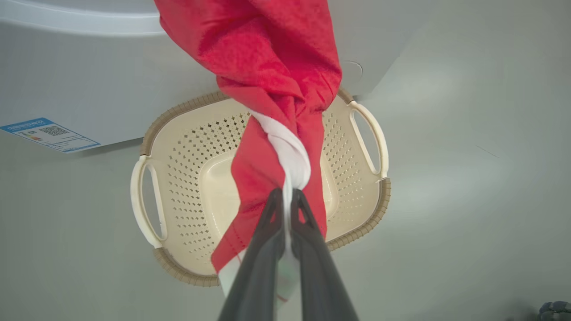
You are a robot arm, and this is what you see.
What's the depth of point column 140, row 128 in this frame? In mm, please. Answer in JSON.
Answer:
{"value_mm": 348}
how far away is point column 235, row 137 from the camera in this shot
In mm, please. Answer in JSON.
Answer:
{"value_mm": 366}
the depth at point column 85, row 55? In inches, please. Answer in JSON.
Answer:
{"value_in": 7.8}
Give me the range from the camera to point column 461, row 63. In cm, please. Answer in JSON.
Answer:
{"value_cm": 51.9}
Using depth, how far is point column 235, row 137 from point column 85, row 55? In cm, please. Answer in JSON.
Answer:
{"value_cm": 21.1}
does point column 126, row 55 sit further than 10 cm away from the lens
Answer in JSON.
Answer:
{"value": true}
